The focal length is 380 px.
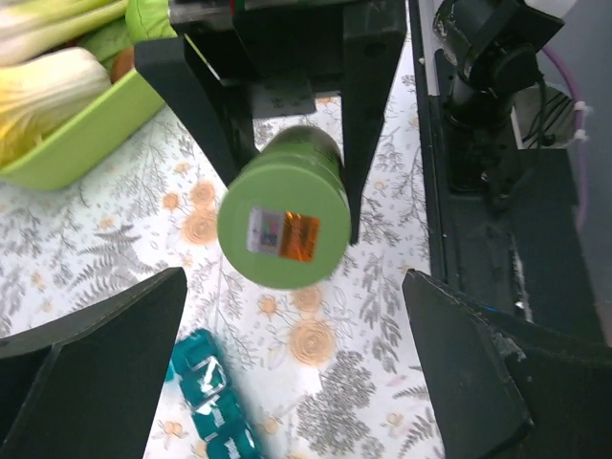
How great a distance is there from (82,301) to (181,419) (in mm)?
168

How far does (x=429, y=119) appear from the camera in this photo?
0.414 m

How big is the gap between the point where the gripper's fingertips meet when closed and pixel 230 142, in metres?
0.072

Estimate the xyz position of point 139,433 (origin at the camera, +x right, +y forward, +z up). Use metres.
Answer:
(-0.046, 0.108, -0.058)

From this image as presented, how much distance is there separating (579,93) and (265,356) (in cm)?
42.3

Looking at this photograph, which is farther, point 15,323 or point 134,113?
point 134,113

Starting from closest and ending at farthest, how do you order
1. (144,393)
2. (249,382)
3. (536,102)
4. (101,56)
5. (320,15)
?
1. (144,393)
2. (320,15)
3. (249,382)
4. (536,102)
5. (101,56)

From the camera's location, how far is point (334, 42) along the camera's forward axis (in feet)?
0.491

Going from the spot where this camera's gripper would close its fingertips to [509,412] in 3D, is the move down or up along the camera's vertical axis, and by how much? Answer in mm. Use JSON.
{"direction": "down", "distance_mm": 19}

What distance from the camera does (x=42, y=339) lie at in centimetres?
7.8

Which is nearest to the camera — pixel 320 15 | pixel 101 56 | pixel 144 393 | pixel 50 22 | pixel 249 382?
pixel 144 393

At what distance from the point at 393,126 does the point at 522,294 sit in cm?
21.6

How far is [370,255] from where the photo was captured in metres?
0.362

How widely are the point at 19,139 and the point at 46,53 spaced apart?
126mm

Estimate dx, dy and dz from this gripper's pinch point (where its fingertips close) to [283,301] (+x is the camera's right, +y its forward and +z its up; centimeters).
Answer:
(-1.3, 20.8, -4.7)

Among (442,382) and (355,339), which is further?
(355,339)

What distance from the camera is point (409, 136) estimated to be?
0.411 m

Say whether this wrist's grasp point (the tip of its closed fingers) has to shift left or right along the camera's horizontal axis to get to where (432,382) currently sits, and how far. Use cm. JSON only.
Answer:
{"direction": "right", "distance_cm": 4.4}

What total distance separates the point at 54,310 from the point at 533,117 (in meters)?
0.548

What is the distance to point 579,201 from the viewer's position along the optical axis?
1.148 ft

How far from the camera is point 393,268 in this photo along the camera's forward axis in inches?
13.89

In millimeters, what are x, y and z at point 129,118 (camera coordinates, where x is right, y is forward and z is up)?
(-205, 452, 139)

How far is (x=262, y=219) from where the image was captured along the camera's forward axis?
0.135 m

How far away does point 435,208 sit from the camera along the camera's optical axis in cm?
37.1

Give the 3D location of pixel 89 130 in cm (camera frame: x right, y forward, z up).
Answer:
(-23.4, 41.5, 11.4)

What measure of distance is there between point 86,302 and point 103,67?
273 millimetres

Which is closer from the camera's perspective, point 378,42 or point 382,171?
point 378,42
